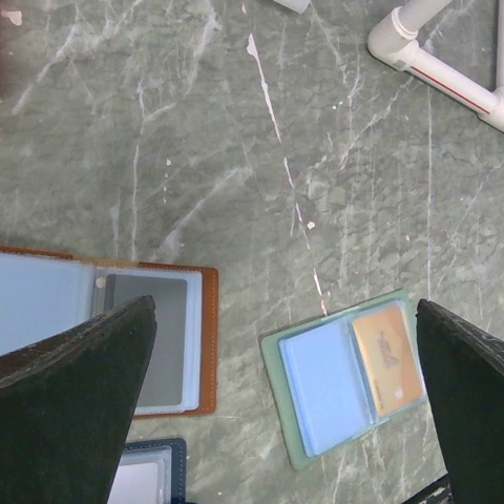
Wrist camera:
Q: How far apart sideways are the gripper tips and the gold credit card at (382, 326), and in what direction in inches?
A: Taken left-right from the claw, the gold credit card at (382, 326) is located 3.0 inches to the right.
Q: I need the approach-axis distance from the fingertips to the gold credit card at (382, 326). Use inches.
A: In the gripper's forward direction, the gap from the tips to the gold credit card at (382, 326) measures 4.9 inches.
